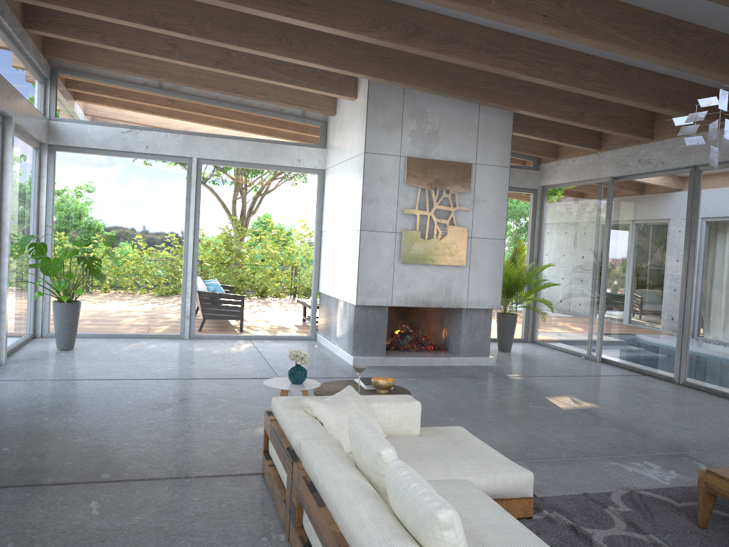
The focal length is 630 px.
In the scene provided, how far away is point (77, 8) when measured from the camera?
628 cm

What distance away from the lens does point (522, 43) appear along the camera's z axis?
6.43 meters

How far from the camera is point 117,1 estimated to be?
21.0 ft

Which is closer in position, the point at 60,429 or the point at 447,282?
the point at 60,429

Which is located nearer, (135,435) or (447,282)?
(135,435)

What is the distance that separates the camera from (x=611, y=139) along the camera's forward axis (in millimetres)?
9184

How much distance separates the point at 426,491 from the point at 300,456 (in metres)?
1.12

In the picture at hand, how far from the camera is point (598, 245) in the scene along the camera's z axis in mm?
9494

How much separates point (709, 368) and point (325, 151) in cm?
607

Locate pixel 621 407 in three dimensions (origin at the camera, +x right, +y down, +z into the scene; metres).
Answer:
(2.66, 1.38, 6.54)

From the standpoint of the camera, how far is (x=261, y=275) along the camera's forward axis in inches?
383

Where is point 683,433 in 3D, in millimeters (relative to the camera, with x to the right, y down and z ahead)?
(2847, 1429, 5643)

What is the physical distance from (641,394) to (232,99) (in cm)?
689

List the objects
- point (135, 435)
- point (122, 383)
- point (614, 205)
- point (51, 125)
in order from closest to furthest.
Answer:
1. point (135, 435)
2. point (122, 383)
3. point (51, 125)
4. point (614, 205)

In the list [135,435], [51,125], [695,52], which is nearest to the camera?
[135,435]

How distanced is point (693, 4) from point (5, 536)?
6.12 m

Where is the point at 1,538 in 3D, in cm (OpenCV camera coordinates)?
(-175, 128, 304)

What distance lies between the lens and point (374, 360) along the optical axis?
805cm

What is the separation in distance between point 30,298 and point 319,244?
4.14 metres

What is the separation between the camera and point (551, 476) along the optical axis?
435cm

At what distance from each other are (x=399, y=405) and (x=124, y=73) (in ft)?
21.8

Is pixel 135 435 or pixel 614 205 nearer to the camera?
pixel 135 435

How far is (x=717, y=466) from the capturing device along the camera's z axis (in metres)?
4.77
